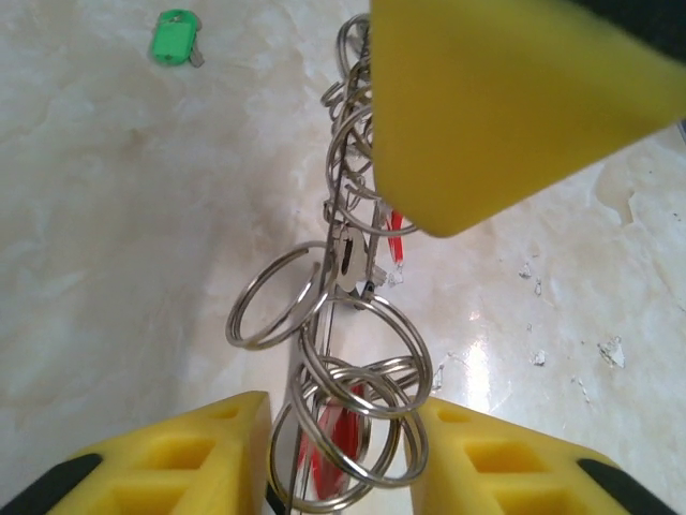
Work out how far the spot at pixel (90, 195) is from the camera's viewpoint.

0.200 m

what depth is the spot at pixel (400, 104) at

0.053 m

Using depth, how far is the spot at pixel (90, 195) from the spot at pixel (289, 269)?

0.102 m

